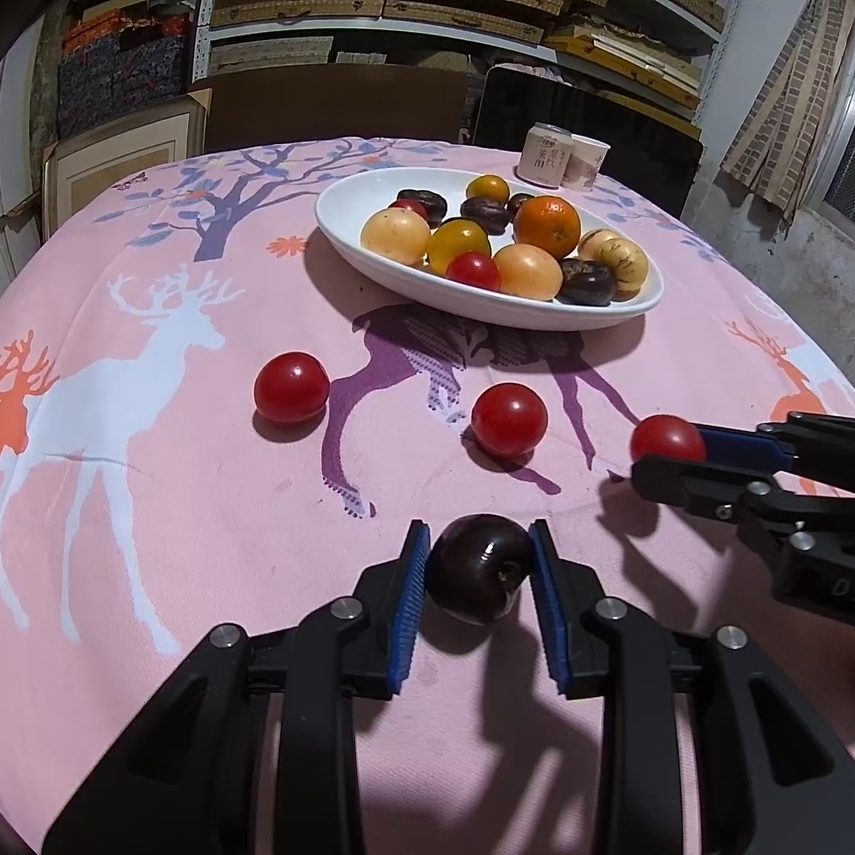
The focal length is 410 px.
**Tell me the distance between the pink cloth located at <145, 482> and the red tomato located at <510, 417>.**
About 5.8 inches.

**Any idea how wide the dark fruit located at <477, 568> is?**
1.0 inches, roughly.

**How wide is the red tomato located at <510, 417> from the gripper's point of view?**
It measures about 1.2 inches.

**The red tomato located at <510, 417> or the dark fruit located at <477, 568>, farther from camera?**
The red tomato lies farther out.

